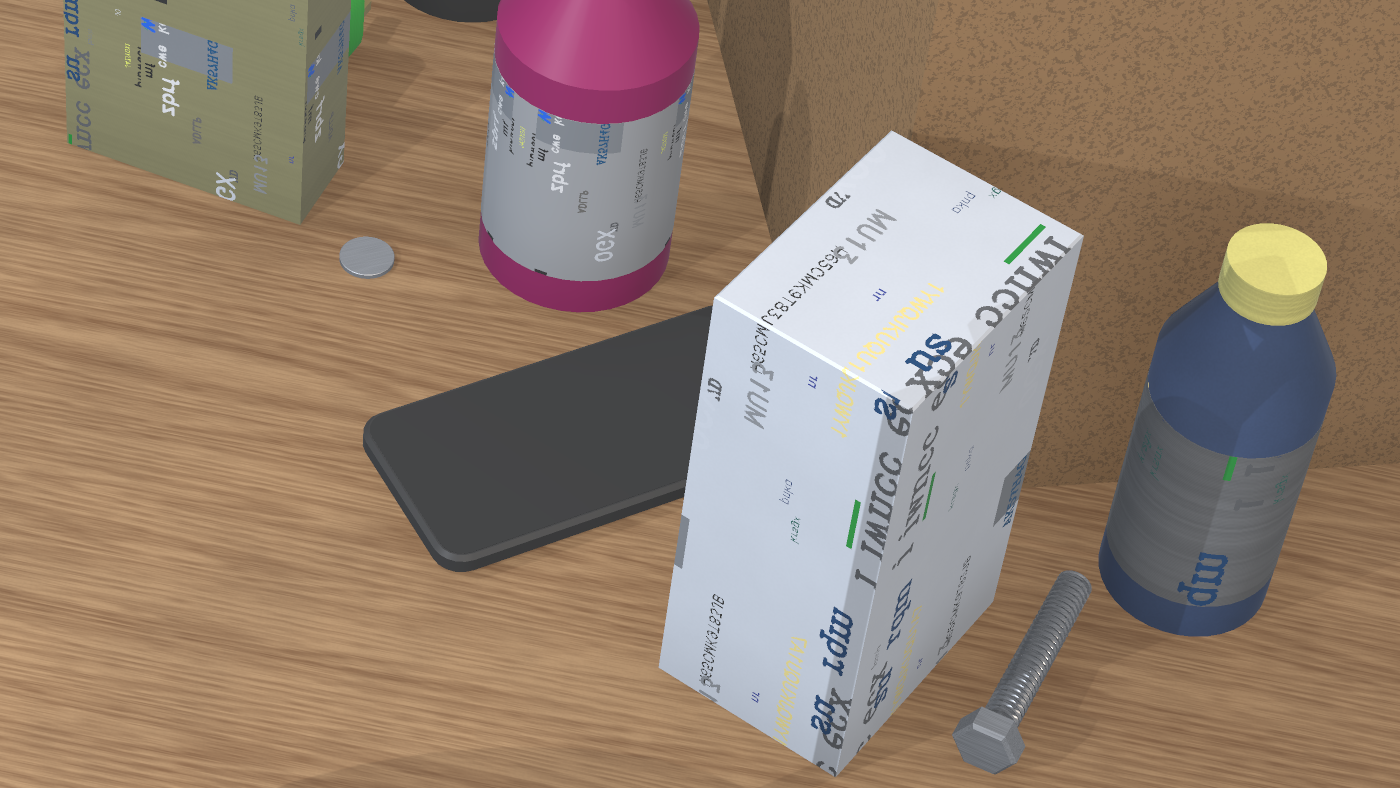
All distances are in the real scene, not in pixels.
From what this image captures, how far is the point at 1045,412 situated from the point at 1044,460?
24 mm

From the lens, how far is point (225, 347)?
1.24m

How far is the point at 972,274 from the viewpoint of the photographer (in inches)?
41.62

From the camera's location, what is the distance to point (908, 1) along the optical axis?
3.590ft

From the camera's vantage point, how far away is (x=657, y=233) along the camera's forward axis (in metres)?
1.25

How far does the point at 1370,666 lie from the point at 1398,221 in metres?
0.14

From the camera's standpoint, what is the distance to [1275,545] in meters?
1.17

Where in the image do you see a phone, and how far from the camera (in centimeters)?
(546,445), 120.9 centimeters

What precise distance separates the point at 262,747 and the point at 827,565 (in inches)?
7.20

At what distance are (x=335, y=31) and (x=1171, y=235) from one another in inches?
11.40

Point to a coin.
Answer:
(366,257)

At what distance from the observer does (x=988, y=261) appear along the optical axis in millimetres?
1062

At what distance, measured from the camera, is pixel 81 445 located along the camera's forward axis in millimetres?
1199

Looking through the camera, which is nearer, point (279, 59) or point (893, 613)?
point (893, 613)

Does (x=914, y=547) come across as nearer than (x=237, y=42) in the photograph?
Yes

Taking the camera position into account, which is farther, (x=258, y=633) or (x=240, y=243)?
(x=240, y=243)

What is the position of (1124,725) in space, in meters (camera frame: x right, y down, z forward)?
(0.132, 0.103, 1.164)

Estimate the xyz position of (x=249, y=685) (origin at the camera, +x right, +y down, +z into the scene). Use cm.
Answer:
(-13.7, 8.9, 114.0)

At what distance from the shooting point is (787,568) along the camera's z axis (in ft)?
3.58
